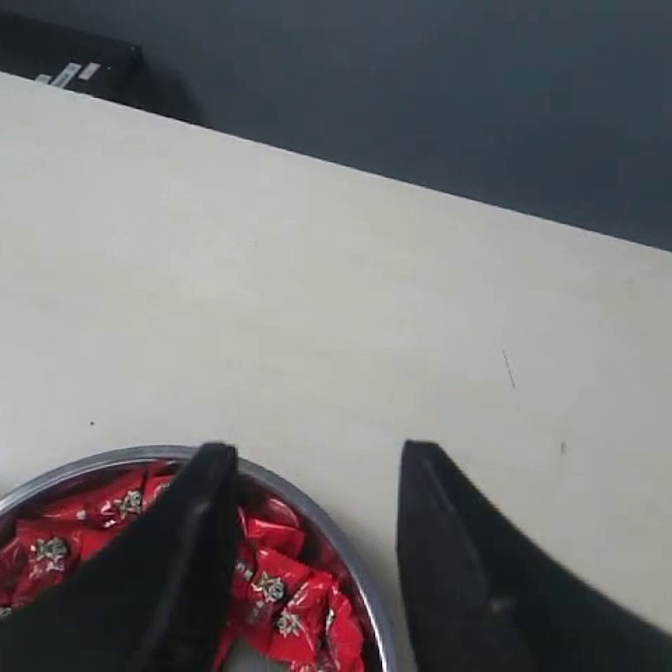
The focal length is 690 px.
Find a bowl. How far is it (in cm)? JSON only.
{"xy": [331, 552], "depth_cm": 33.2}
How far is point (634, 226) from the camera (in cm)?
78.7
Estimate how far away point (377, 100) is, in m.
0.776
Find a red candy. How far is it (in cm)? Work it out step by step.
Pixel: (303, 616)
Edge pixels: (281, 611), (324, 622)
Size in the image = √((324 - 281)² + (622 - 611)²) = 44 px
True size ≈ 2.1 cm
Distance = focal length × true size / size in the image = 690 × 2.1 / 44 = 32.9 cm
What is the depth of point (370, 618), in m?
0.312
